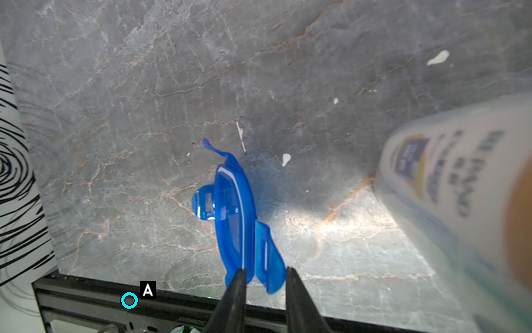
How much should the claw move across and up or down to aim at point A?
17 cm left; 16 cm down

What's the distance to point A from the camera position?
about 24 cm

